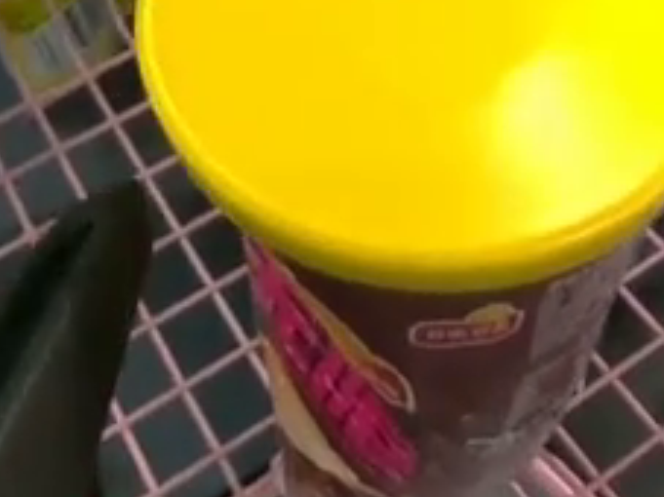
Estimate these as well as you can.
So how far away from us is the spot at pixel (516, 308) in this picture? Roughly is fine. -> 12 cm
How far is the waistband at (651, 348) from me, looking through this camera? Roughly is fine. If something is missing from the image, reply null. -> null
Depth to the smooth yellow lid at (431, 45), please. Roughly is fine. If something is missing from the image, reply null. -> 12 cm
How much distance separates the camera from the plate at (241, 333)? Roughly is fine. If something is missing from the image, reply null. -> null
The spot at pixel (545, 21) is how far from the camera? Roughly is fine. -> 12 cm
